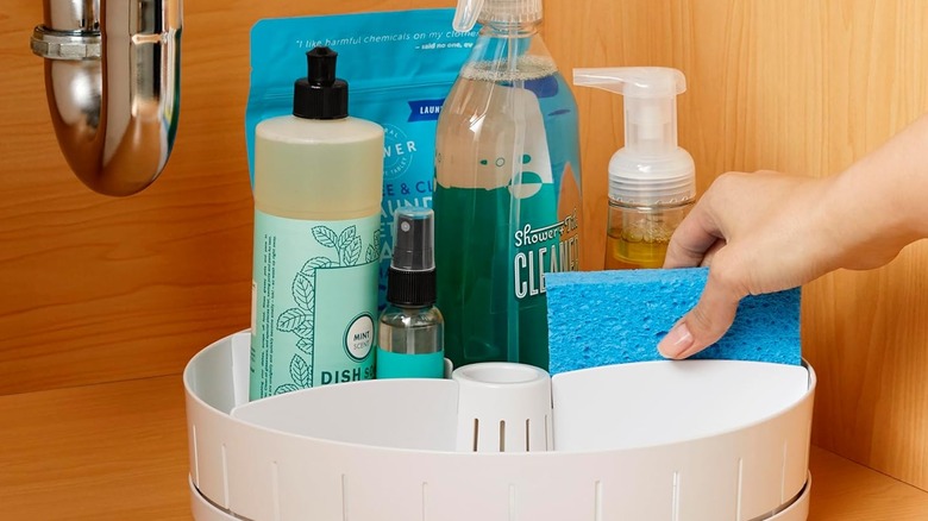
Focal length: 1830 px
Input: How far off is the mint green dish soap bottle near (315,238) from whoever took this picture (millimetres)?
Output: 900 mm from the camera.
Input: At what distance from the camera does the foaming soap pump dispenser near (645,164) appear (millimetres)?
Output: The depth is 948 mm.
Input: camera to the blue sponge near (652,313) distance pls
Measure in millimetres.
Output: The camera is 900 mm from the blue sponge near (652,313).
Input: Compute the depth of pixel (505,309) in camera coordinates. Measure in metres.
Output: I'd estimate 0.978 m.
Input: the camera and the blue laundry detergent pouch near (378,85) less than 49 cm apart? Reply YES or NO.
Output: NO
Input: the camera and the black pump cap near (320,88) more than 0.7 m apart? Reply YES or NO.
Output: YES
